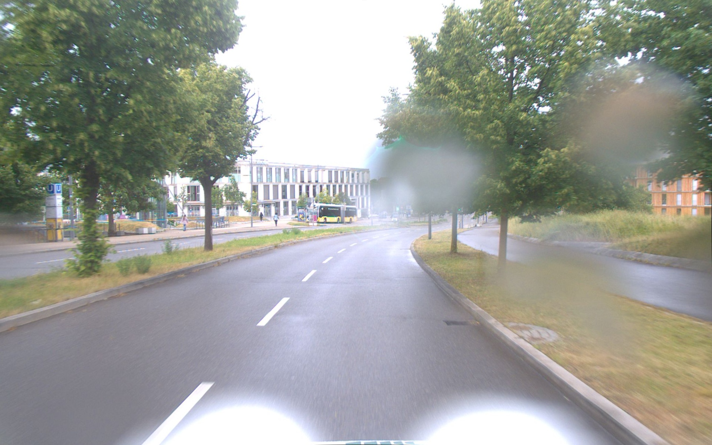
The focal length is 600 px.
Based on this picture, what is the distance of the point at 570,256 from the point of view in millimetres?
19732

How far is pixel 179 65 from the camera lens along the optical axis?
12363mm

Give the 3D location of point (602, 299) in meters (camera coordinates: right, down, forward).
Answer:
(4.02, 1.27, 9.99)

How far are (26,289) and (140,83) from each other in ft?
15.4

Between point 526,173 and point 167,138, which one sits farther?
point 167,138

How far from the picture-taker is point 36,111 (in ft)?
40.0

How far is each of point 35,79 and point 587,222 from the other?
71.8 feet

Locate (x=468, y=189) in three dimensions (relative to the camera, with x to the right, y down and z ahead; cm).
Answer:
(226, -59, 1272)

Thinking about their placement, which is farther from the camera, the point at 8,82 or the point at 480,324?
the point at 8,82

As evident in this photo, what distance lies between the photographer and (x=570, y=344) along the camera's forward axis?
6.84 meters

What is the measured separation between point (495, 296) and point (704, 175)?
6932 millimetres

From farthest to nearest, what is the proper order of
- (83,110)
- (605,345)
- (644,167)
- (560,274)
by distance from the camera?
(644,167) → (560,274) → (83,110) → (605,345)

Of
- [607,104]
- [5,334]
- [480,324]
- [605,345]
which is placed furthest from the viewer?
[607,104]

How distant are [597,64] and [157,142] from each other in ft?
29.5

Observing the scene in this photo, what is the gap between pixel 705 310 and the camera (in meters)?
8.68

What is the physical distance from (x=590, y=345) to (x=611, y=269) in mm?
9137

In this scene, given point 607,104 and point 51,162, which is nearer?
point 607,104

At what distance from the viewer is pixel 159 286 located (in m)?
13.1

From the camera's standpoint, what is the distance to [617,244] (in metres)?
20.4

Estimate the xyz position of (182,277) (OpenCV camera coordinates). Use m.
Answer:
(-4.52, 1.41, 15.12)

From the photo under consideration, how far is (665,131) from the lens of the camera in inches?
609

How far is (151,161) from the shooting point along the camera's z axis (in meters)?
13.4

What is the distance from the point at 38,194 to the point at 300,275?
3007cm
